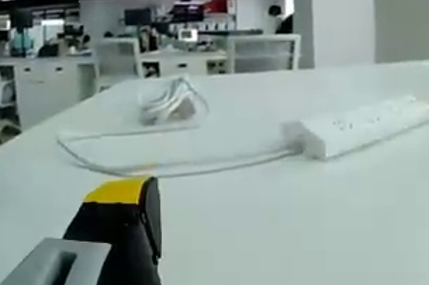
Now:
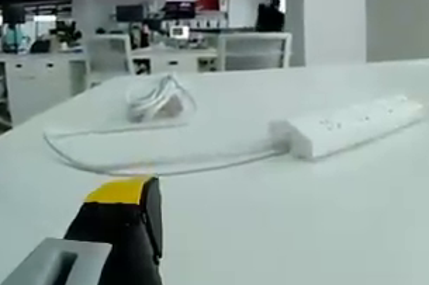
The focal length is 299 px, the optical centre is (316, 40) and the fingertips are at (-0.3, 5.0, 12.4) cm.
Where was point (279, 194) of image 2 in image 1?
[292, 193]
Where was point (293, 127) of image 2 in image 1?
[306, 128]
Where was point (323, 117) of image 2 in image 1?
[335, 118]
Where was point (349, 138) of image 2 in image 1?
[358, 139]
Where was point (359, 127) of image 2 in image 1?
[368, 127]
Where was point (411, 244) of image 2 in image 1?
[421, 241]
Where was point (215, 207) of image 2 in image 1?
[228, 206]
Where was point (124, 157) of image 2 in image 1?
[137, 160]
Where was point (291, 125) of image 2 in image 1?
[304, 126]
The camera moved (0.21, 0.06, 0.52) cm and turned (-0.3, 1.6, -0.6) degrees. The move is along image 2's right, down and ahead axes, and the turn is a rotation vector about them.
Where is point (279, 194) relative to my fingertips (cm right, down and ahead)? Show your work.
Same point in image 1: (292, 193)
Lens distortion: too large to triangulate
Estimated depth: about 21.8 cm
Right of the camera: about -3.1 cm
Down from the camera: about 12.6 cm
Offset = (right, down, depth) - fingertips = (-3.1, 12.6, 21.8) - (-0.3, 5.0, 12.4) = (-2.8, 7.6, 9.4) cm
Between the fingers? no
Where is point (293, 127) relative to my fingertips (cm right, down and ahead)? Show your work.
Same point in image 1: (306, 128)
Lens distortion: small
Corrected for the turn = (306, 128) rotated by (0.3, -1.6, 0.6) degrees = (297, 126)
Disparity in x = 297 - 293 = 4 px, too small to triangulate
Estimated depth: about 30.4 cm
Right of the camera: about -2.5 cm
Down from the camera: about 9.2 cm
Offset = (right, down, depth) - fingertips = (-2.5, 9.2, 30.4) - (-0.3, 5.0, 12.4) = (-2.2, 4.2, 18.0) cm
Between the fingers? no
